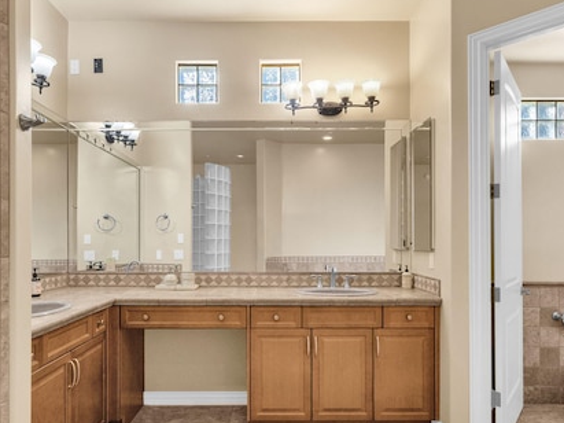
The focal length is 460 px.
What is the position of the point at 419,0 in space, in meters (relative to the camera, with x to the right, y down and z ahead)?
(0.94, -1.44, 3.27)

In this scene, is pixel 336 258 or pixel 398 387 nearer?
pixel 398 387

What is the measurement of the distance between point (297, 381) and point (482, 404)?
1.05 metres

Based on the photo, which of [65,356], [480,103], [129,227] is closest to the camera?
[65,356]

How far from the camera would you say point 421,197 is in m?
3.18

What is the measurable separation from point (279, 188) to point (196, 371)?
4.87 ft

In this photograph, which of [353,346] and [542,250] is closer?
[353,346]

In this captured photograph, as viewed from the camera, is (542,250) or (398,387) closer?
(398,387)

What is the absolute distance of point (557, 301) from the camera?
3.44 meters

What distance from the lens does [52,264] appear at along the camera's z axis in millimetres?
3071

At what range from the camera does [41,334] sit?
1898 millimetres

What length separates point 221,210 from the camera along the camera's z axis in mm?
3341

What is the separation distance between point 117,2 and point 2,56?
6.61ft

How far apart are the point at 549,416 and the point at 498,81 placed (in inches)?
89.8

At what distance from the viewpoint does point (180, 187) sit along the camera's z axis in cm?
337

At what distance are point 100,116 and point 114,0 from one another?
0.80m

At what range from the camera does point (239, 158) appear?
11.2 ft

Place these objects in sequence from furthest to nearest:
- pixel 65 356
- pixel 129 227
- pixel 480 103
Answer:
pixel 129 227, pixel 480 103, pixel 65 356

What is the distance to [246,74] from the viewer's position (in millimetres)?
3512

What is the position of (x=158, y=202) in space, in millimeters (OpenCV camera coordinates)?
(-911, -62, 3357)

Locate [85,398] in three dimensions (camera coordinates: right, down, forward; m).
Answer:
(-1.06, 1.01, 2.37)

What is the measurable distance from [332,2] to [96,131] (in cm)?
192

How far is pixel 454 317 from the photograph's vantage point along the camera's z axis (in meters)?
2.64
